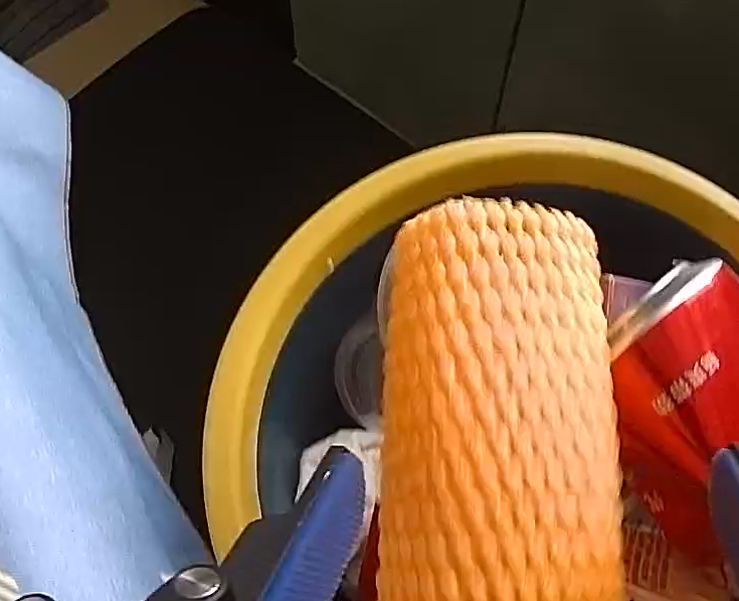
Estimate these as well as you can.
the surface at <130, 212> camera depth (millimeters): 971
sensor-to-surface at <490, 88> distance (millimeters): 698
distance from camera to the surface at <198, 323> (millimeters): 877
